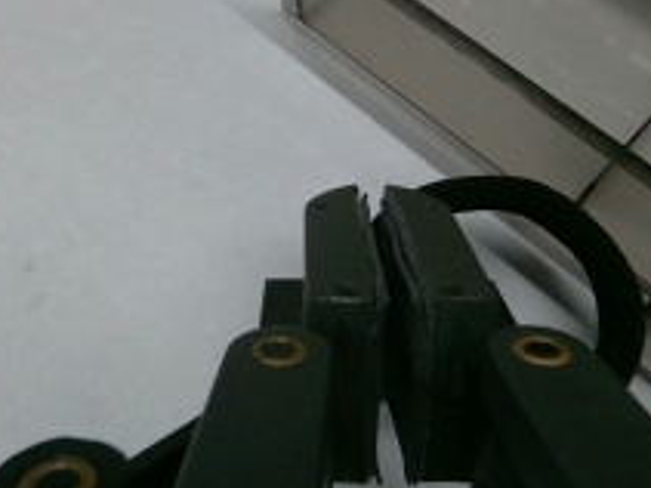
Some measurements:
(1) I'd like the distance from the camera to the point at column 365, row 359. In centimetres, please. Number only.
Solution: 7.6
(2) How far does the camera sit from the point at column 526, row 319 (centimetres)? Number only.
Solution: 12.3
(3) Which one's further back, the point at column 202, row 118 or the point at column 559, row 189?
Solution: point at column 202, row 118
(4) What's the spatial distance between the point at column 408, row 267 and the point at column 526, row 319 (centimetres)? Number only.
Solution: 4.9
(5) Find the depth of the point at column 273, row 177. In centimetres, please. Number only.
Solution: 13.5
(6) Work out how far the point at column 408, row 267 is from the camera's viewpoint. In centimetres, please. Number only.
Solution: 8.3
